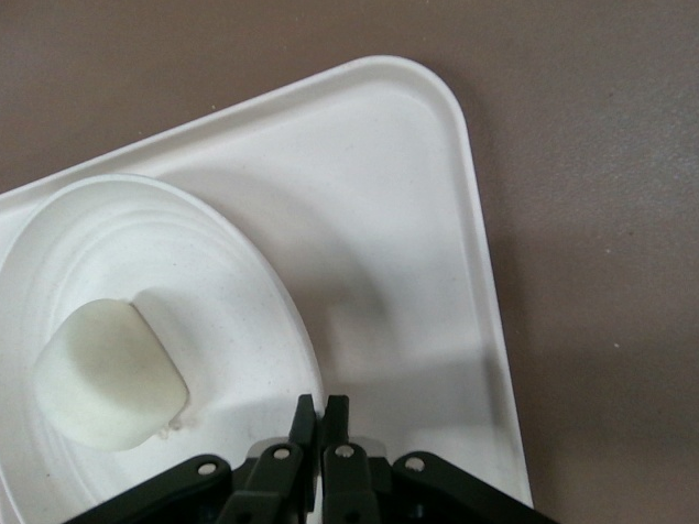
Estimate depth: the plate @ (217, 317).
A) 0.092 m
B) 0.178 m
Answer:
B) 0.178 m
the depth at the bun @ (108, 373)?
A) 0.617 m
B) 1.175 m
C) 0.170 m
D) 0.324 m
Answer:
C) 0.170 m
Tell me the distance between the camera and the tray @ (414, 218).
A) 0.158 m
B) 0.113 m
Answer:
A) 0.158 m
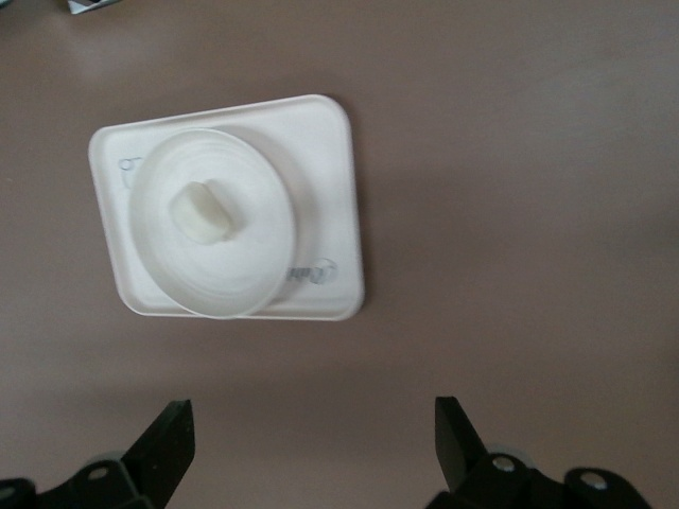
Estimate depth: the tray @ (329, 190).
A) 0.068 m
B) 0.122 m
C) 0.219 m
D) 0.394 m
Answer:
D) 0.394 m
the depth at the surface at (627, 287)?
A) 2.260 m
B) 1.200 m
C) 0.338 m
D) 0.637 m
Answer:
C) 0.338 m
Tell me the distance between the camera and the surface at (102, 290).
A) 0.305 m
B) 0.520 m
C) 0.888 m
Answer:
B) 0.520 m
